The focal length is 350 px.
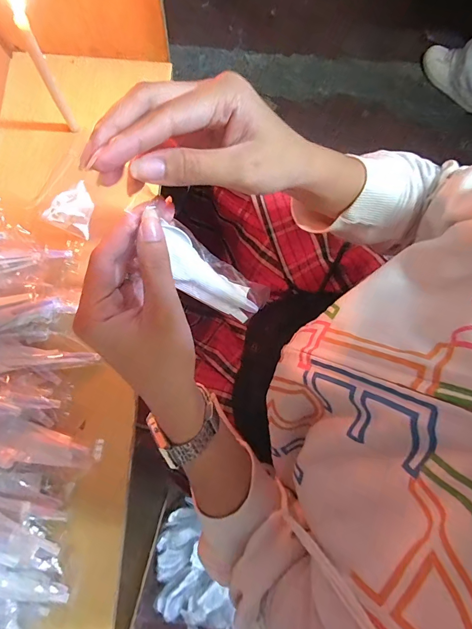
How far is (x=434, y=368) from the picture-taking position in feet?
0.682

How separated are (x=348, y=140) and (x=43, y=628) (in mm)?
1226

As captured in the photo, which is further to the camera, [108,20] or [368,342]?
[108,20]

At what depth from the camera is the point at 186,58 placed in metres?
1.006

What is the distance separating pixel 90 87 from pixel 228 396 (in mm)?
454

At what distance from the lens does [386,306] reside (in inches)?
10.31

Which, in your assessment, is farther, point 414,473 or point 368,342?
point 368,342

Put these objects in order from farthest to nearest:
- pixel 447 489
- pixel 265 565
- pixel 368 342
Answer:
1. pixel 265 565
2. pixel 368 342
3. pixel 447 489

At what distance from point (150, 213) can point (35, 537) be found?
336mm

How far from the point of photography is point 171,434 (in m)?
0.245

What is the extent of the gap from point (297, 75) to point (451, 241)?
1.037 metres

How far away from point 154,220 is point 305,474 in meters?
0.212

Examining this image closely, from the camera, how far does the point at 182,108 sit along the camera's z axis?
0.536ft

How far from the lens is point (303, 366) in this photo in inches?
10.73

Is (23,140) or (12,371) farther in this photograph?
(23,140)

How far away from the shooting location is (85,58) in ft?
1.368

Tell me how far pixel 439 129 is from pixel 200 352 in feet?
3.471

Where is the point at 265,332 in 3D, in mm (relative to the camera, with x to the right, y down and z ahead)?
(32, 17, 426)

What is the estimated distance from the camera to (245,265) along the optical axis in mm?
554

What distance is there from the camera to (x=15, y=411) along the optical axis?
0.341 m

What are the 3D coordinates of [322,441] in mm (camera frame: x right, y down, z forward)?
(60, 88, 269)

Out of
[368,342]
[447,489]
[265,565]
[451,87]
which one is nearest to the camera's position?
[447,489]

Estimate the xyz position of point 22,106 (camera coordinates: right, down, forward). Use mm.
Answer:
(-286, -278, 410)
